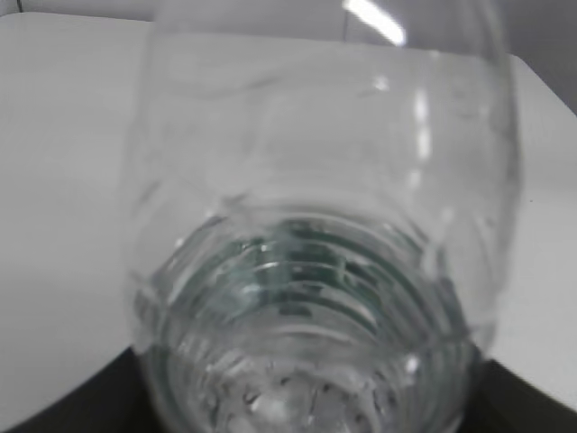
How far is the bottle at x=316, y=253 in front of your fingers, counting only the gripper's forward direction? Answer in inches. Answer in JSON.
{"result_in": 3}
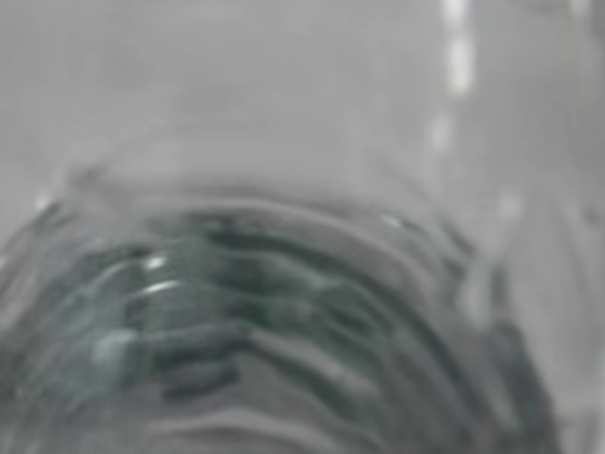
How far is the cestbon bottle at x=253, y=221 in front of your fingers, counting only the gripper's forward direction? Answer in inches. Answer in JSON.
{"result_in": 4}
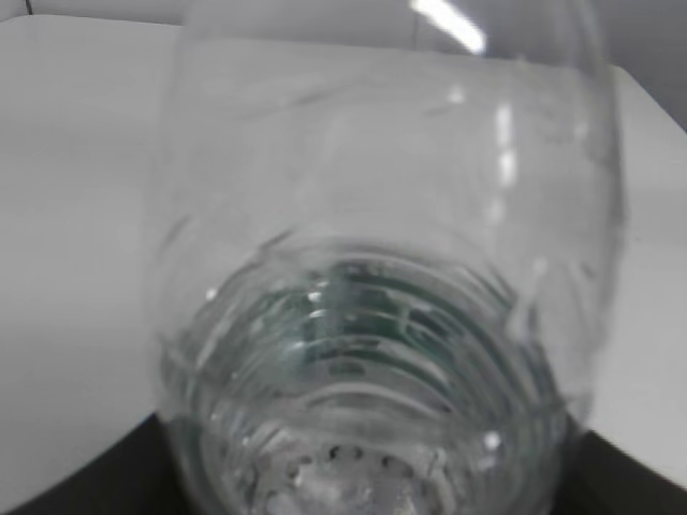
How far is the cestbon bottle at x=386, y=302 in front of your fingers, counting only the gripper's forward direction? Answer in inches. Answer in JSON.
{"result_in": 3}
